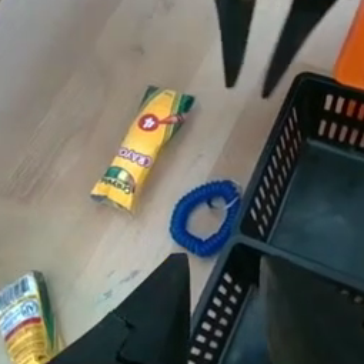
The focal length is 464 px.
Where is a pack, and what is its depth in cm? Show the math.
Position in the image: (140, 147)
Edge pixels: (124, 136), (158, 156)
Span in the image = sqrt((158 - 124)**2 + (156 - 136)**2) = 39 px
Physical span ~ 2.7 cm
Depth = focal length * physical span / span in the image = 464 * 2.7 / 39 = 32.1 cm
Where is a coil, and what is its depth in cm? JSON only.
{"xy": [207, 217], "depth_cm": 30.6}
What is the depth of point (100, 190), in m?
0.303
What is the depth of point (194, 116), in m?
0.340
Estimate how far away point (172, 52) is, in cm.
36.6
